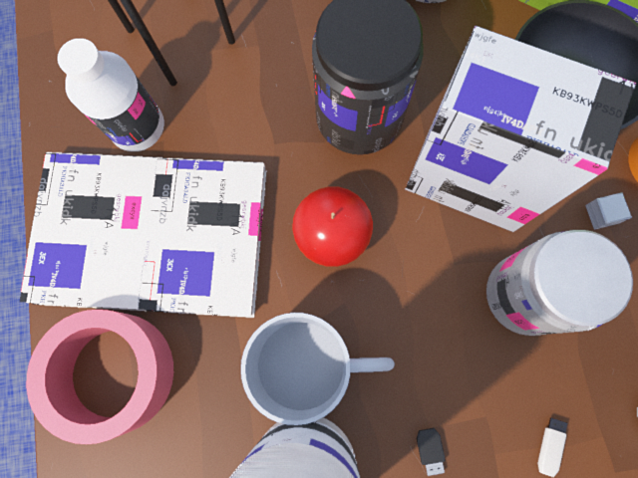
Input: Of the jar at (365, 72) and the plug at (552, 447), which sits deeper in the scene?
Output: The plug is more distant.
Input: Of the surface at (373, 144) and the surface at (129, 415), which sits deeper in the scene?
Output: The surface at (373, 144) is more distant.
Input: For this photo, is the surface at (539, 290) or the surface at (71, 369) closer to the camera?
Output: The nearer one is the surface at (539, 290).
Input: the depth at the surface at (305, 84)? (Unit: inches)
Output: Its depth is about 20.9 in.
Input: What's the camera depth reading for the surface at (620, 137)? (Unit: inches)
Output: The camera is 20.2 in from the surface at (620, 137).
